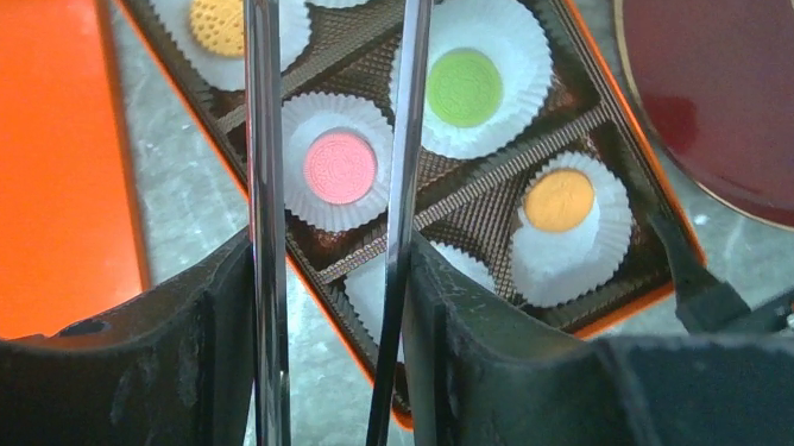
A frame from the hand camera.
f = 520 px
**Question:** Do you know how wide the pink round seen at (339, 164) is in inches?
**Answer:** 1.8

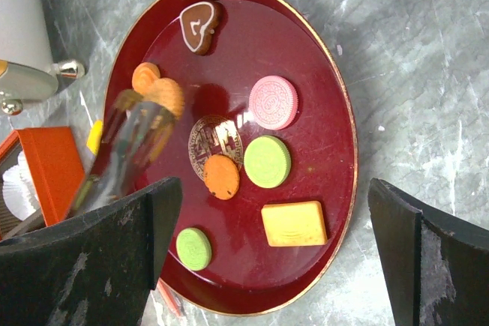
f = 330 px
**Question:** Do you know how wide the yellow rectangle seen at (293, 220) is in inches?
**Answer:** 1.4

